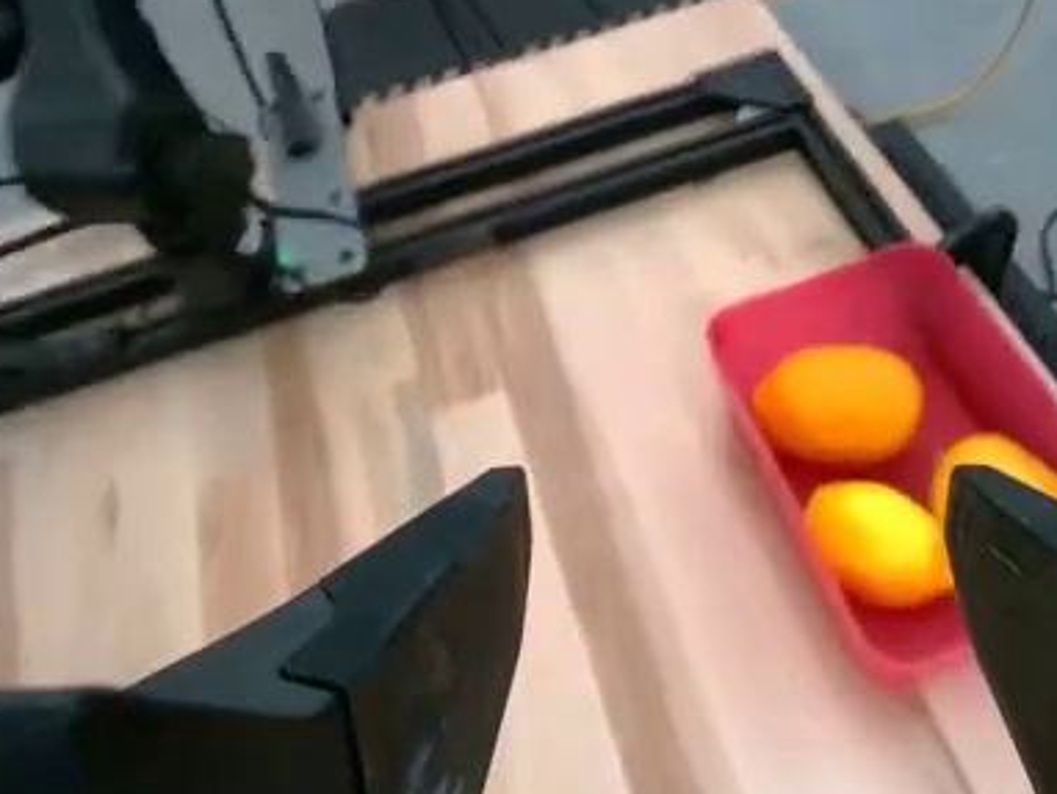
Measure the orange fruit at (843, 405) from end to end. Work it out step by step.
Actual size ≈ 7.7 cm
Endpoints: (754, 405), (920, 405)
Apparent size = 920 - 754 = 166 px
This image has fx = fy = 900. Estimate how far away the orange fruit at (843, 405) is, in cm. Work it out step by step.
Distance from the camera = focal length * actual size / apparent size = 900 * 7.7 / 166 = 41.7 cm
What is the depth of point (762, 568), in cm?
42.6
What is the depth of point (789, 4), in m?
2.08
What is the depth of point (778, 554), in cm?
42.8
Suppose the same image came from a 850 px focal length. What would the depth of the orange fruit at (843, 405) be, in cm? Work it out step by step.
Distance from the camera = focal length * actual size / apparent size = 850 * 7.7 / 166 = 39.4 cm
